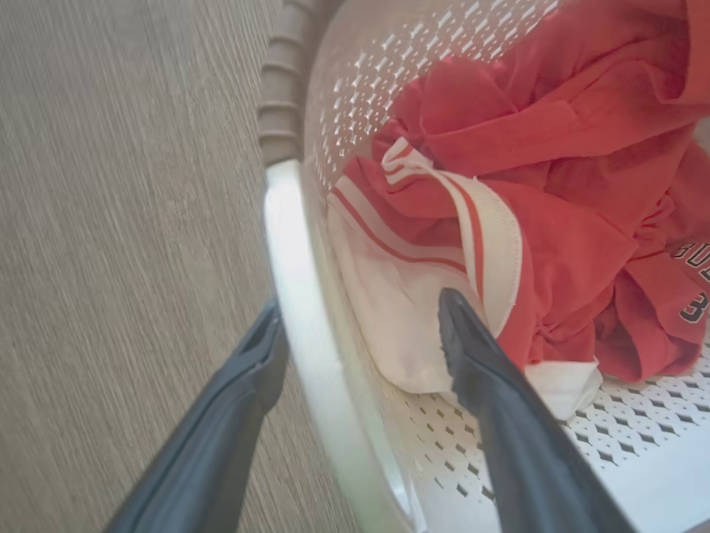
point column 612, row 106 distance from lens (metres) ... 0.160
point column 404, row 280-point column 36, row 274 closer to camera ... point column 404, row 280
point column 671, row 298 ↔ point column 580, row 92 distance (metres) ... 0.133
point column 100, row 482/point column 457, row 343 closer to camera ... point column 457, row 343
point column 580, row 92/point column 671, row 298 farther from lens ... point column 671, row 298
